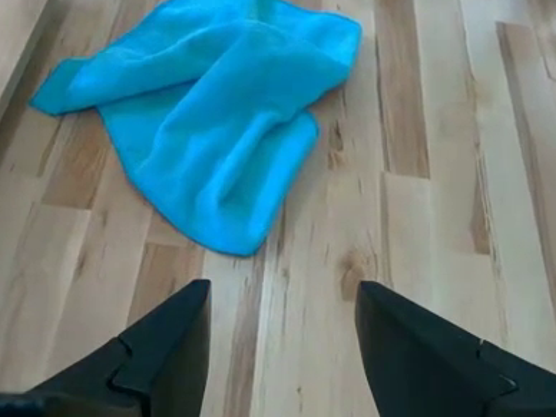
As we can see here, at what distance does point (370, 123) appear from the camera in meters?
0.423

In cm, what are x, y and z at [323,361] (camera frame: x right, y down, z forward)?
(3.0, 10.4, 31.5)

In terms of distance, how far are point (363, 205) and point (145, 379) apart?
1.084 feet

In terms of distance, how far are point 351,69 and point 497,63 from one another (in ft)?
0.519

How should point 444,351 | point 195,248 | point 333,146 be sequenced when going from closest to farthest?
point 444,351 → point 195,248 → point 333,146

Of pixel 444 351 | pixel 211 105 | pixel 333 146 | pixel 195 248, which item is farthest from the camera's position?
pixel 333 146

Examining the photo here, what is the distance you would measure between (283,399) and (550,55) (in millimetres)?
454

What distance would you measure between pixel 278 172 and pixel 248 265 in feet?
0.263

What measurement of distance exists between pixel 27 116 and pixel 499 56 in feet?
1.502

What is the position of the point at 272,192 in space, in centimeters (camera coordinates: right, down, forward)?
(-0.4, -1.2, 36.1)

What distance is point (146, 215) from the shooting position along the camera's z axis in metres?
0.344

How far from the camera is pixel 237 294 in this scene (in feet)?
1.073

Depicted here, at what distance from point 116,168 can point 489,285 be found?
11.93 inches

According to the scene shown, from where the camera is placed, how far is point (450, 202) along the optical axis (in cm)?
39.6

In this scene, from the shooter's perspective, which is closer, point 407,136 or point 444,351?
point 444,351

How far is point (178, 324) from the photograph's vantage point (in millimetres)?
80

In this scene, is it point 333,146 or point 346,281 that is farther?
point 333,146

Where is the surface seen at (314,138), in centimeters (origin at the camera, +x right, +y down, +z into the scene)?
(3.0, -5.9, 39.5)

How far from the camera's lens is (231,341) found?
31.1 cm

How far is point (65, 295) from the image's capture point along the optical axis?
1.003ft

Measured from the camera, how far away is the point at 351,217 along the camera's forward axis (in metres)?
0.373

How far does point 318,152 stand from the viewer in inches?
15.71

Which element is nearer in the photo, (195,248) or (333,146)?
(195,248)
